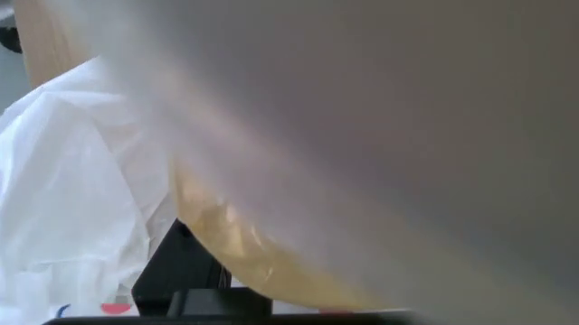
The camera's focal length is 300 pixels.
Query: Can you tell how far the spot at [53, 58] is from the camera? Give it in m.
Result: roughly 0.353 m
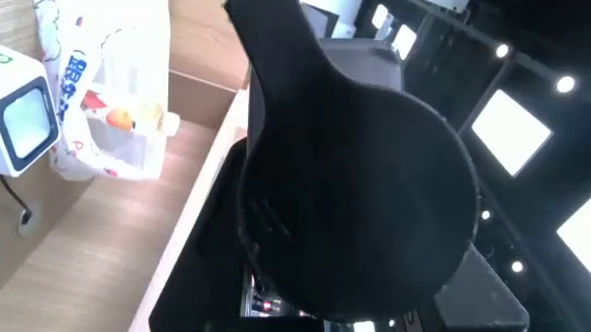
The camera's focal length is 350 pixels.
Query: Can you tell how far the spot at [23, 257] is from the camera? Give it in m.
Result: roughly 0.572 m
